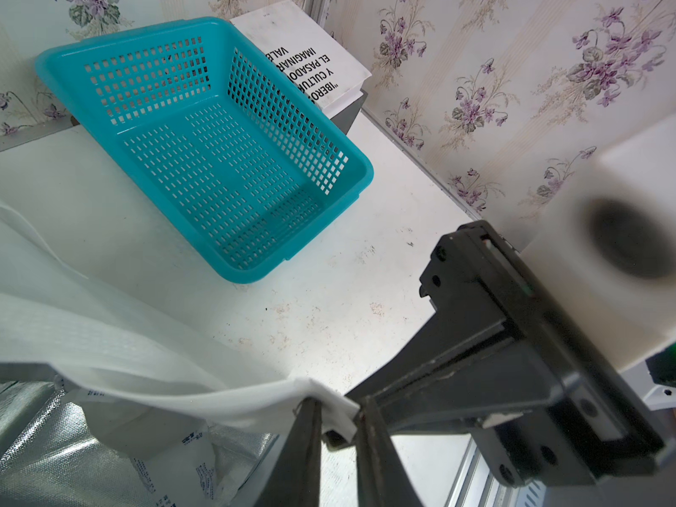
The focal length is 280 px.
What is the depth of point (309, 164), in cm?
47.5
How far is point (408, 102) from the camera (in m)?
0.661
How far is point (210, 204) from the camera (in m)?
0.420
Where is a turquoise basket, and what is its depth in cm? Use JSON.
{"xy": [237, 157], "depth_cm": 46.9}
